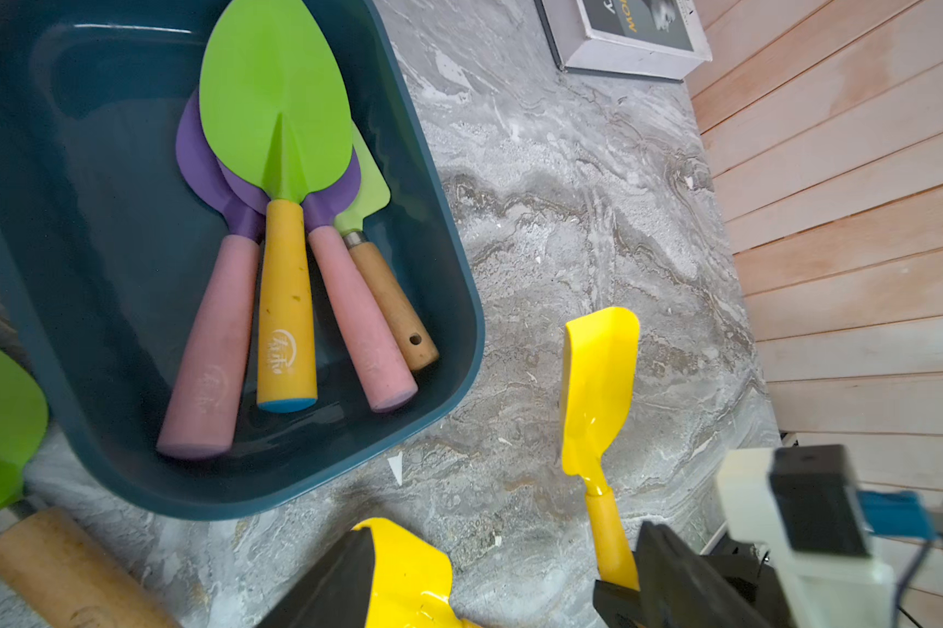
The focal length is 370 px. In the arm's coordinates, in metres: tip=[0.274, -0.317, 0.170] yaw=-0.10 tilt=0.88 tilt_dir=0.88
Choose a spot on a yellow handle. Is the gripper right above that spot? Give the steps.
Yellow handle: pixel (287, 314)
Spot straight below the gripper: (361, 472)
Error right in the image ≈ -0.050 m
Error up in the image ≈ 0.076 m
Image right, in the arm's axes = (cos(yaw), sin(yaw)) = (cos(-0.10), sin(-0.10)) = (0.995, -0.100)
Image up, in the arm's axes = (-sin(yaw), cos(yaw)) = (0.100, 0.995)
Move = error right × image right + error up × image up = -0.050 × (0.995, -0.100) + 0.076 × (0.100, 0.995) = (-0.042, 0.081) m
Target = tip + move = (0.274, -0.317) + (-0.042, 0.081) = (0.232, -0.236) m
Length of the move = √((-0.042)² + 0.081²) = 0.091 m
Lined up (within 0.02 m)? 0.091 ≥ 0.02, so no
